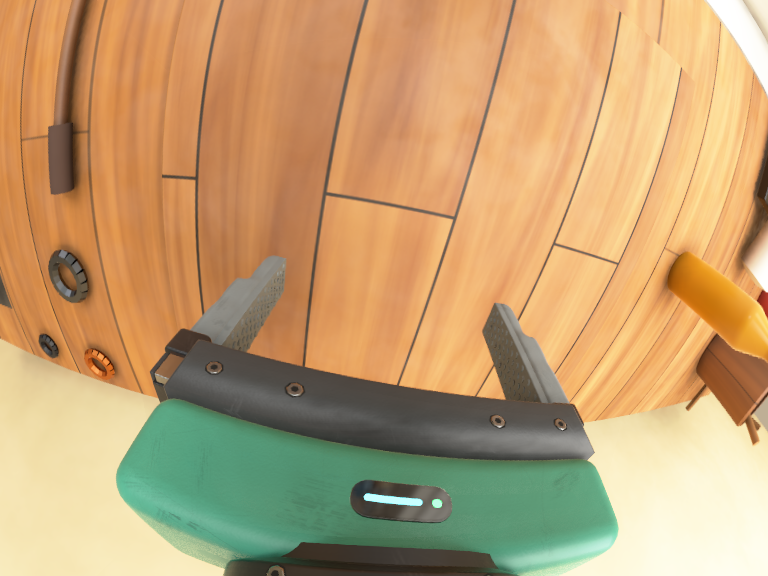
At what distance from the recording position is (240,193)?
19.0 centimetres

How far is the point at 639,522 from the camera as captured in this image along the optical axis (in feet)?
1.137

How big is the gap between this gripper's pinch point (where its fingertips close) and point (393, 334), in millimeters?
103

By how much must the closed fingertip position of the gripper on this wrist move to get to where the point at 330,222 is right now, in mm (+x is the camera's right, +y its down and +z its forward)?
(-38, -48, 43)

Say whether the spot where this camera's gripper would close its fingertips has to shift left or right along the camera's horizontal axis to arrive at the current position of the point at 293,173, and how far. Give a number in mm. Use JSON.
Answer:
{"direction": "left", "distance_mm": 60}

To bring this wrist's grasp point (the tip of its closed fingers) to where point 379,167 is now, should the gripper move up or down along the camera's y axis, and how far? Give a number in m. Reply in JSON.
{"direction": "up", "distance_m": 0.081}

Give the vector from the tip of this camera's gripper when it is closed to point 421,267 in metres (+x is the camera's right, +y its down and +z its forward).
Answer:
(0.025, -0.019, 0.067)

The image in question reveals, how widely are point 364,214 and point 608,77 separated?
217mm

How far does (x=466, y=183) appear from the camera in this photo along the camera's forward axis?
20.1cm

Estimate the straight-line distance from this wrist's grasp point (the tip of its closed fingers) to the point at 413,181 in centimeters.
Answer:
8.2

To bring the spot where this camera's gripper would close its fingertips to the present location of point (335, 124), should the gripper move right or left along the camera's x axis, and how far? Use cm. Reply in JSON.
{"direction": "left", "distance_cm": 3.2}

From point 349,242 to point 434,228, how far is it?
0.195ft

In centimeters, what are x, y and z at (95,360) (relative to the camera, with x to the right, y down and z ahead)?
(-40.6, 10.2, 30.9)

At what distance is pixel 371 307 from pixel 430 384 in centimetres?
11.0

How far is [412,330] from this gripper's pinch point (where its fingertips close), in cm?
10.3

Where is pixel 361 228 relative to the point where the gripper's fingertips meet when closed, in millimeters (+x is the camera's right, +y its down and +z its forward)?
(-18, -45, 47)

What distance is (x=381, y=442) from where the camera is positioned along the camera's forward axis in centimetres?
6.1

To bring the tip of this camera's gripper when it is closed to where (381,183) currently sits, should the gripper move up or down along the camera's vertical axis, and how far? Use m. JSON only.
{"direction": "up", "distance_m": 0.071}

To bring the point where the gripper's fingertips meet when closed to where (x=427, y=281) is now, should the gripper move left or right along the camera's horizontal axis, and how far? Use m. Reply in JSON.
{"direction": "right", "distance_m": 0.030}

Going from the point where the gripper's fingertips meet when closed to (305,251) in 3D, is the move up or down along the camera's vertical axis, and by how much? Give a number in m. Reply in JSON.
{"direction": "up", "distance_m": 0.030}
